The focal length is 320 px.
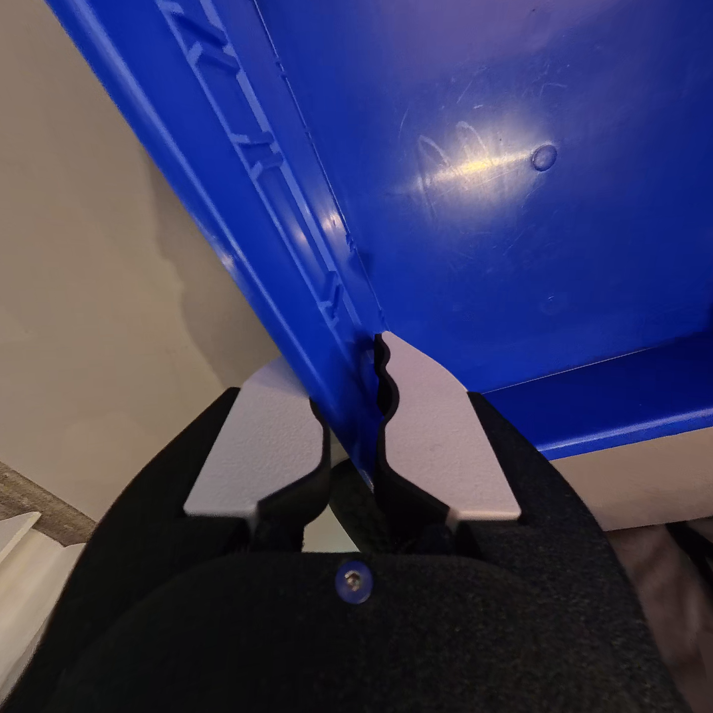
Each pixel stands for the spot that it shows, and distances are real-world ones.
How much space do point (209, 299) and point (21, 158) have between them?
95 millimetres

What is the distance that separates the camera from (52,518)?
5.735 feet

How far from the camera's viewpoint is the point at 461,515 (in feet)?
0.21

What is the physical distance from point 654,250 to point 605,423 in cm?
9.6

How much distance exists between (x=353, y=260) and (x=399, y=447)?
3.98 inches

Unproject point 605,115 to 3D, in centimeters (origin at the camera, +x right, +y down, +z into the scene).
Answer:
(10.5, -10.1, 13.4)

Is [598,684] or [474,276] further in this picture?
[474,276]

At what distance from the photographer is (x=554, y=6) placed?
116mm

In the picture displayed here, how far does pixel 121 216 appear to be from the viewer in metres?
0.16

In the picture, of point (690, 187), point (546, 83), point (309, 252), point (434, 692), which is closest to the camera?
point (434, 692)

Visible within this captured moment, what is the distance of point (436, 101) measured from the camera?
13.1cm

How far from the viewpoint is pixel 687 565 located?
336mm

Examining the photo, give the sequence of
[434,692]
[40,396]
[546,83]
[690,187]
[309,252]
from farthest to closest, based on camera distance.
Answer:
[40,396] → [690,187] → [546,83] → [309,252] → [434,692]

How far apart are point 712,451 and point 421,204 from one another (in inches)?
12.17

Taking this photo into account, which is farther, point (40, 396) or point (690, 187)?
point (40, 396)

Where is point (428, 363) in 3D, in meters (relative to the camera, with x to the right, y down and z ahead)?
(0.025, 0.003, 0.107)

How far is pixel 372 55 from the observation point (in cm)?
12.3

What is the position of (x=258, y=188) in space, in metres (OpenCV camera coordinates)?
(-0.025, -0.044, 0.084)

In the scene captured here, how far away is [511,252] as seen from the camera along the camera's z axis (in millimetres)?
167

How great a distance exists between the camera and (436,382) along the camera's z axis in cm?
9.9

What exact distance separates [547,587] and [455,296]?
0.15 m

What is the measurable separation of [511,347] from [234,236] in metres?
0.18

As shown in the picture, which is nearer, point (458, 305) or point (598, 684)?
point (598, 684)
